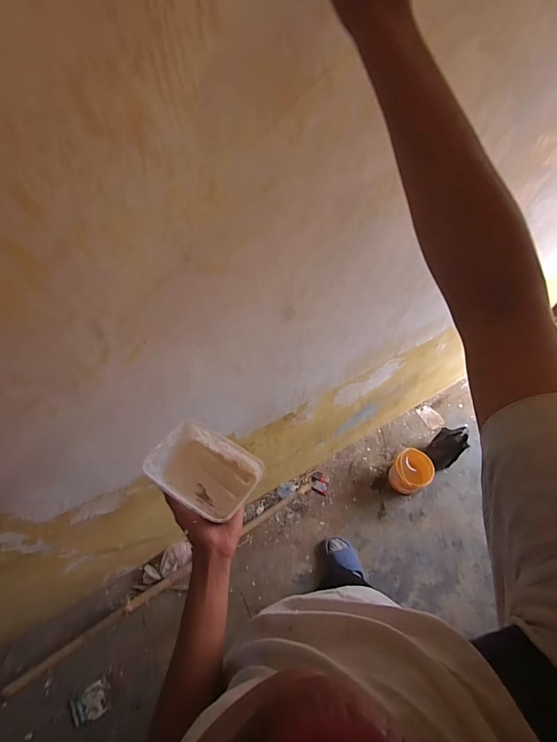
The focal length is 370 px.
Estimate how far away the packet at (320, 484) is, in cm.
167.4
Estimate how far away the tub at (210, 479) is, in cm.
58.3
